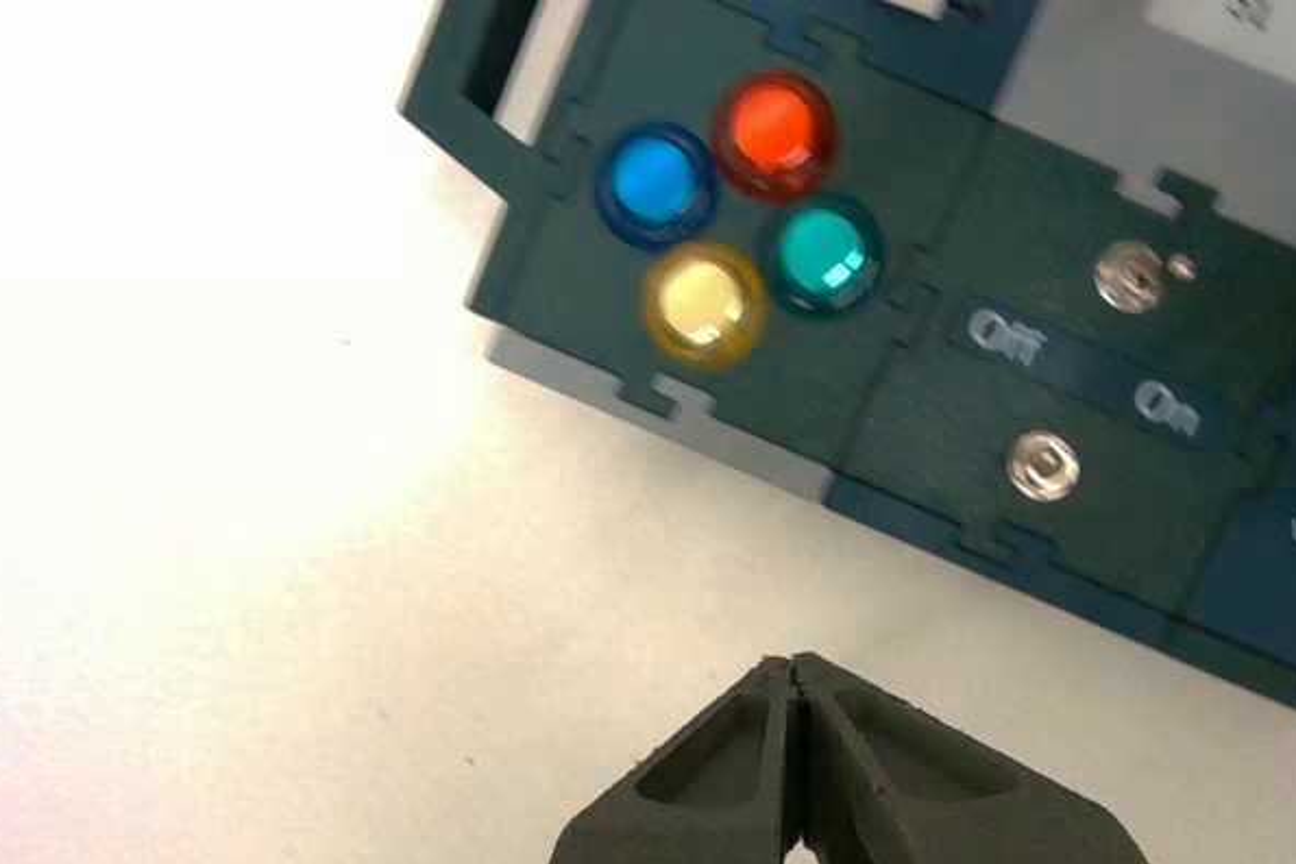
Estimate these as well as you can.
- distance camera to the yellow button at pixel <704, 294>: 247 millimeters
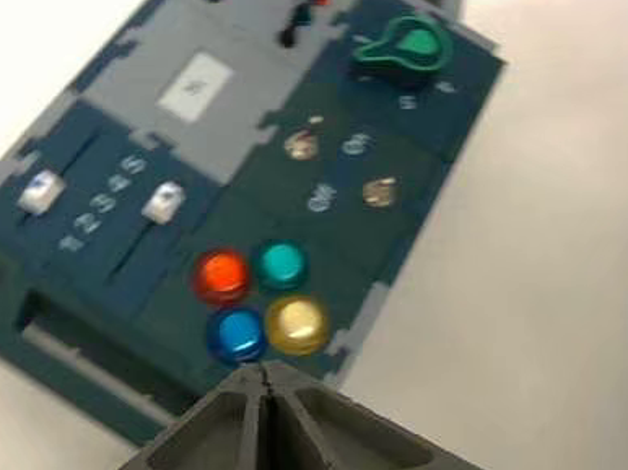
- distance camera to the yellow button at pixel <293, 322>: 370 millimeters
